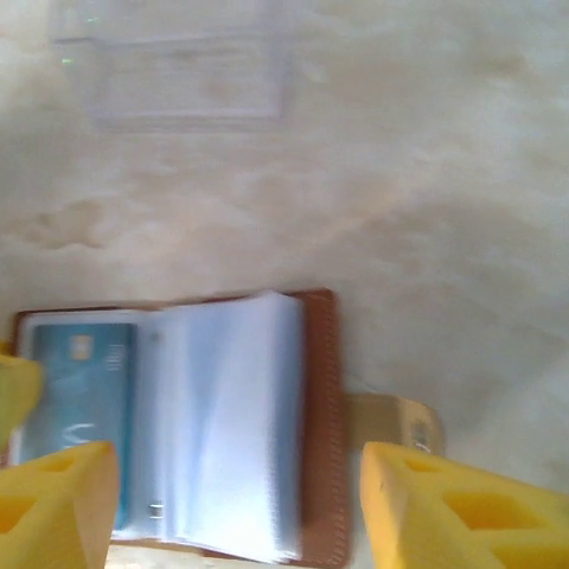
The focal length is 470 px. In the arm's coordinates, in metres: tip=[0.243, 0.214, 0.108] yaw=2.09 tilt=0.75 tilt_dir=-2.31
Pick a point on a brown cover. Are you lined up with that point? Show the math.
Brown cover: pixel (325, 504)
Spot straight below the gripper: (305, 438)
Gap right in the picture ≈ 0.007 m
Gap up in the picture ≈ -0.024 m
Picture right, in the arm's axes = (cos(yaw), sin(yaw)) = (cos(2.09), sin(2.09)) = (-0.496, 0.868)
Picture up, in the arm's axes = (-sin(yaw), cos(yaw)) = (-0.868, -0.496)
Move = gap right × picture right + gap up × picture up = 0.007 × (-0.496, 0.868) + (-0.024) × (-0.868, -0.496) = (0.017, 0.018) m
Goal = tip + move = (0.243, 0.214) + (0.017, 0.018) = (0.260, 0.232) m
Distance to move = √(0.017² + 0.018²) = 0.025 m
Lined up (within 0.02 m)? 0.025 ≥ 0.02, so no
